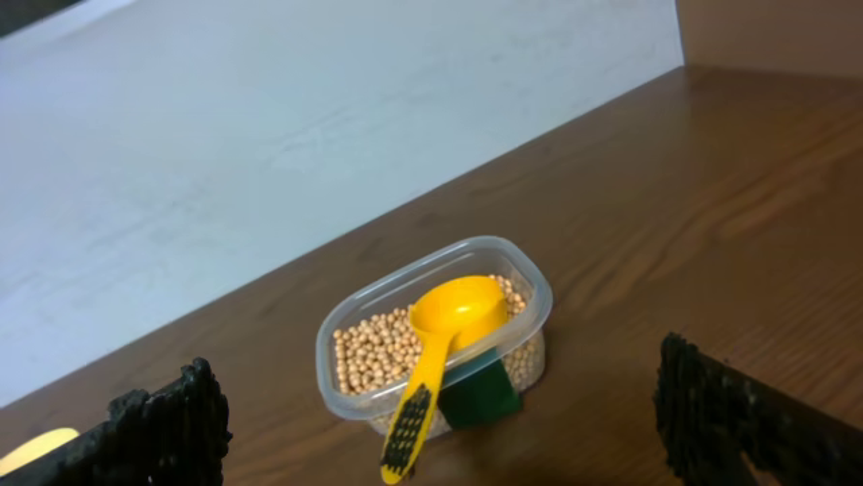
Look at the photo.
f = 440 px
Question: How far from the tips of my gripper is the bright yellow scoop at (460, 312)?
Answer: 20.9 cm

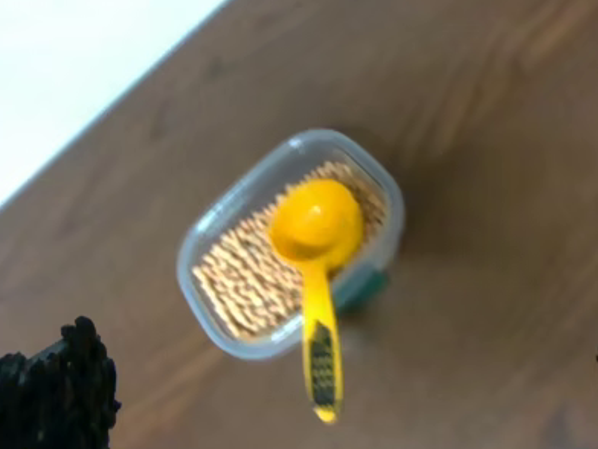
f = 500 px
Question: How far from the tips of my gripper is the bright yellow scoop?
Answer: 25.2 cm

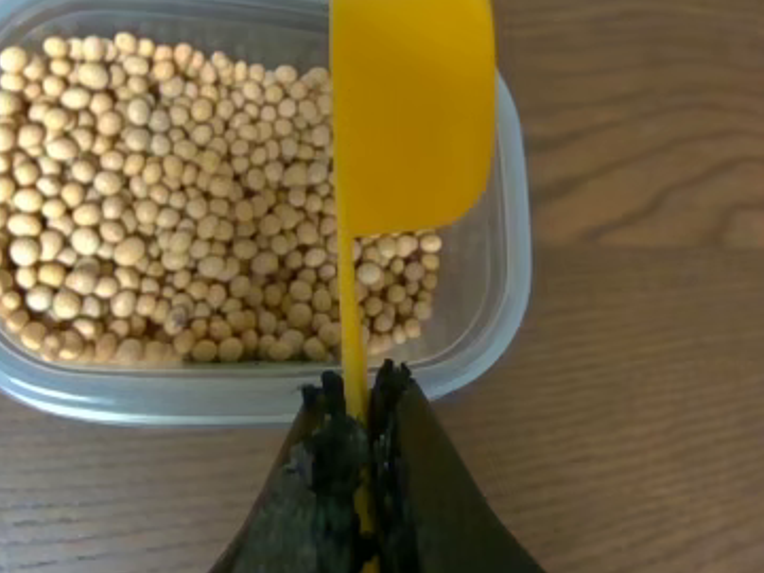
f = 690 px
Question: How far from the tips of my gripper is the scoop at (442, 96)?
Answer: 5.9 cm

